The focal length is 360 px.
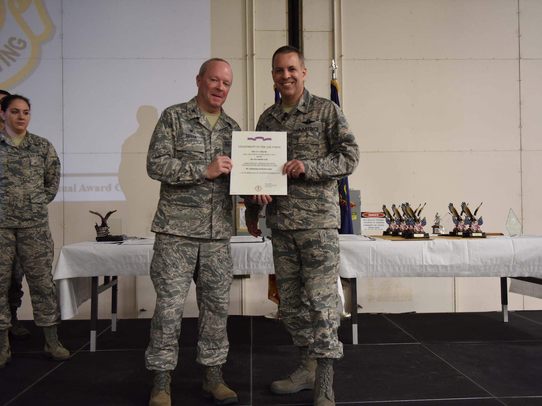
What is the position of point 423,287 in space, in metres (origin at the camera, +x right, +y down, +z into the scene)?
(1.69, 0.94, 3.93)

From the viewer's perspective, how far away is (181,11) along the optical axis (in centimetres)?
391

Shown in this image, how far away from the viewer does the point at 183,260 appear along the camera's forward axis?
1.81 m

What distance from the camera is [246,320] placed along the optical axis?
11.9 ft

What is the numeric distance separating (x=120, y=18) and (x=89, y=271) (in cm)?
281

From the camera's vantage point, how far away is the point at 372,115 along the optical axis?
157 inches

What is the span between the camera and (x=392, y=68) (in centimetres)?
400

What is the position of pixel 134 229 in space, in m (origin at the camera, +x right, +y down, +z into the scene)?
(-1.47, 0.29, 3.86)

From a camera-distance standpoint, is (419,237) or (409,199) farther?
(409,199)

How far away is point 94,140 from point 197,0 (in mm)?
1912

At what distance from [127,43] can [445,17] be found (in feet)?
11.7

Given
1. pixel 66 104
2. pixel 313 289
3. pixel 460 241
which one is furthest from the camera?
pixel 66 104

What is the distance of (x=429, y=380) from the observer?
2.11 meters

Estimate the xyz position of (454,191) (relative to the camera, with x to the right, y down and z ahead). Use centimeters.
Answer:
(206, -13, 398)

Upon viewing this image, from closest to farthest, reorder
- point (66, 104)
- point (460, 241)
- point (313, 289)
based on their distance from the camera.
point (313, 289) < point (460, 241) < point (66, 104)

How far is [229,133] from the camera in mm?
1954

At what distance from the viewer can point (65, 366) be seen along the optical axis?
7.93 ft

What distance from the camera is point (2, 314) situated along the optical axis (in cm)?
249

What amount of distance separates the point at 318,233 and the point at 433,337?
74.3 inches

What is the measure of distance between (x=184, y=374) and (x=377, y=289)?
2406 millimetres

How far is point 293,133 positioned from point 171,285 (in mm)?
1004

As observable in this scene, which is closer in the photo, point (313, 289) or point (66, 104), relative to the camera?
point (313, 289)

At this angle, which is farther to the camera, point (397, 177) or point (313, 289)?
point (397, 177)
